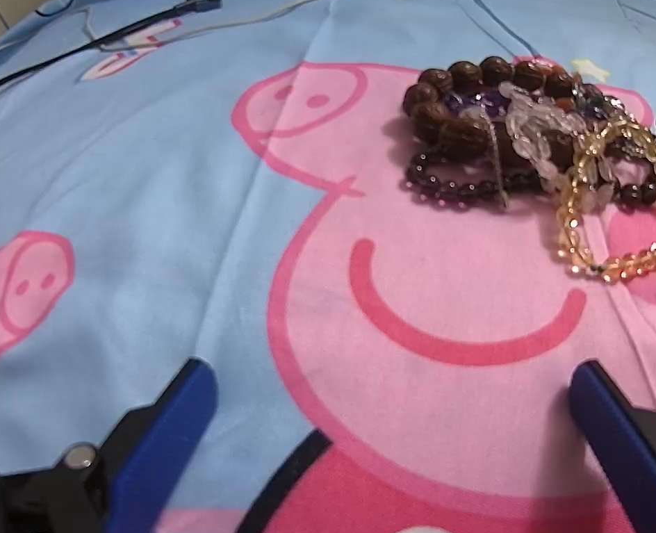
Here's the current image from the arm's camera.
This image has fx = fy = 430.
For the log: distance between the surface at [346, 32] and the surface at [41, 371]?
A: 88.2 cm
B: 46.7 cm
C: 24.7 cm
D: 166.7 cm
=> C
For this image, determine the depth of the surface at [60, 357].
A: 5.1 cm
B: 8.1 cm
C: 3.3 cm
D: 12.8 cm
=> D
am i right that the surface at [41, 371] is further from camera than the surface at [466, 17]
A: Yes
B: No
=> B
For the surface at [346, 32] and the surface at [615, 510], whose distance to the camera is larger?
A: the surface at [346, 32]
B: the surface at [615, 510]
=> A
